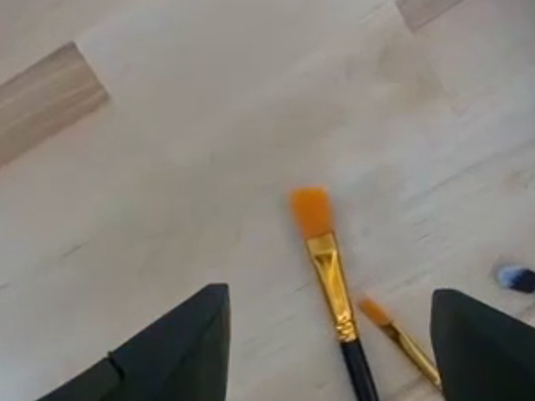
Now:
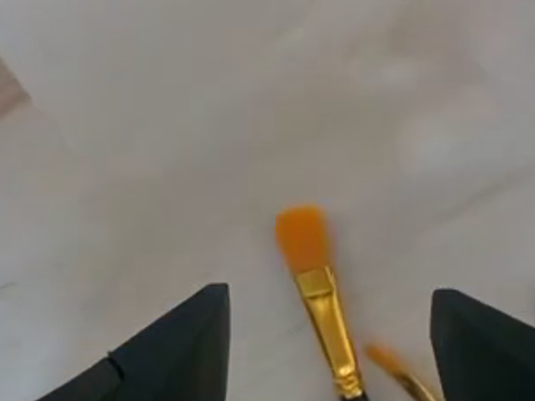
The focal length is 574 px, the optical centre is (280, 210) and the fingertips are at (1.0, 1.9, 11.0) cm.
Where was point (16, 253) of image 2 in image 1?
[88, 221]
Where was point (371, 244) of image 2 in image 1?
[363, 217]
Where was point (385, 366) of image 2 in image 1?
[375, 318]
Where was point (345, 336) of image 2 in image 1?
[343, 289]
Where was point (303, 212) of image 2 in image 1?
[312, 191]
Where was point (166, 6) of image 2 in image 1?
[218, 38]
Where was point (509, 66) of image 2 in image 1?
[463, 88]
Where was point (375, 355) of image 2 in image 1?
[367, 308]
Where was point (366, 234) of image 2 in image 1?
[360, 209]
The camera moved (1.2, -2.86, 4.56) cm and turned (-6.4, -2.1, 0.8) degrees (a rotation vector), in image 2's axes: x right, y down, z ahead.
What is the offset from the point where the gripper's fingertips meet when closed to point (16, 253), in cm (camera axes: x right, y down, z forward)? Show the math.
Same point in image 1: (88, 221)
Lens distortion: small
Without the rotation = (88, 221) rotated by (6.4, 2.1, -0.8) degrees = (110, 159)
Shift in x = 110 - 16 = 94 px
Pixels from centre = 110 - 280 = -170 px
Depth = (focal length * move right - pixels from centre * move ahead) / shift = (574 * 1.2 - (-170) * 4.56) / 94 = (688.8 - (-775.2)) / 94 = 1464 / 94 = 15.6 cm
Right of the camera = (x - centre x) * depth / focal length = (16 - 280) * 15.6 / 574 = -7.2 cm
Down from the camera = (y - centre y) * depth / focal length = (253 - 210) * 15.6 / 574 = 1.2 cm
Offset = (right, down, depth) - fingertips = (-7.2, 1.2, 15.6) - (1.0, 1.9, 11.0) = (-8.2, -0.7, 4.6) cm
Would closing now pinch that exact spot? no
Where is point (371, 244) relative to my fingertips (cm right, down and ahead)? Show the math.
Same point in image 1: (363, 217)
Lens distortion: small
Without the rotation = (363, 217) rotated by (6.4, 2.1, -0.8) degrees = (385, 151)
Shift in y = 151 - 244 = -93 px
Pixels from centre = 151 - 210 = -59 px
Depth = (focal length * move down - pixels from centre * move ahead) / shift = (574 * (-2.86) - (-59) * 4.56) / (-93) = (-1641.64 - (-269.04)) / (-93) = -1372.6 / (-93) = 14.8 cm
Right of the camera = (x - centre x) * depth / focal length = (371 - 280) * 14.8 / 574 = 2.3 cm
Down from the camera = (y - centre y) * depth / focal length = (244 - 210) * 14.8 / 574 = 0.9 cm
Offset = (right, down, depth) - fingertips = (2.3, 0.9, 14.8) - (1.0, 1.9, 11.0) = (1.3, -1.0, 3.8) cm
Would closing now pinch that exact spot? no
